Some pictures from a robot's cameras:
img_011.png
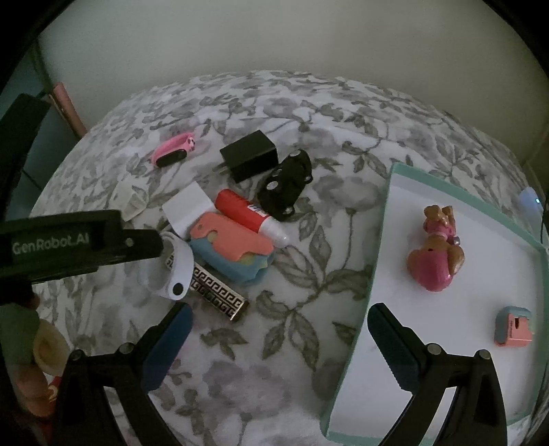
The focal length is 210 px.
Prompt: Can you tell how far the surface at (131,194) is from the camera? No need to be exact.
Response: about 8 in

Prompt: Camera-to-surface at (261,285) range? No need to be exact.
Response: about 7 in

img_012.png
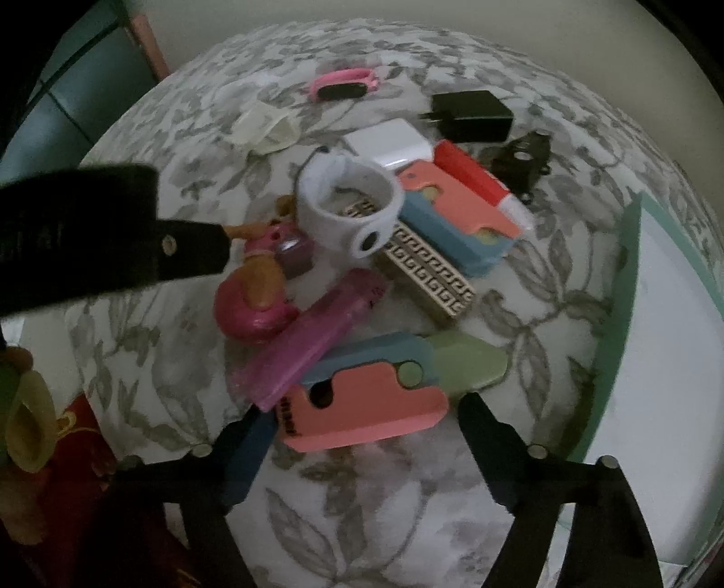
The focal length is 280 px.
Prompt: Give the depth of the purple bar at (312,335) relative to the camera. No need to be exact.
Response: about 4 in

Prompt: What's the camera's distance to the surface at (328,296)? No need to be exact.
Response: about 5 in

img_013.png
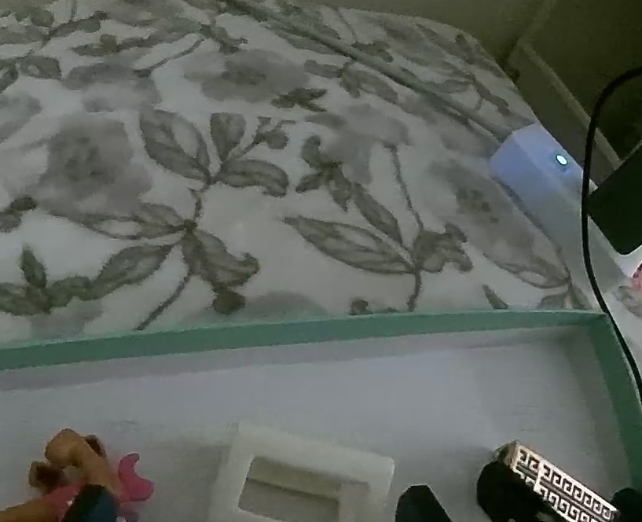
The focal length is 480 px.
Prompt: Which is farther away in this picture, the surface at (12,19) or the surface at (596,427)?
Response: the surface at (12,19)

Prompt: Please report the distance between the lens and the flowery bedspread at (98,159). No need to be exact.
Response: about 8 in

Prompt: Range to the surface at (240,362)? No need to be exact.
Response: about 7 in

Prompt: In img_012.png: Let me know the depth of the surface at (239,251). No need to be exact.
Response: about 6 in

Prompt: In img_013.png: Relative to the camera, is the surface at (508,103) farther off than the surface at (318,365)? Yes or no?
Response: yes

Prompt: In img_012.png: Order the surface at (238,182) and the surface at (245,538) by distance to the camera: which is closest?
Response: the surface at (245,538)

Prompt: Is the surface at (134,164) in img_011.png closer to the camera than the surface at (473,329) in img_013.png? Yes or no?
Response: no

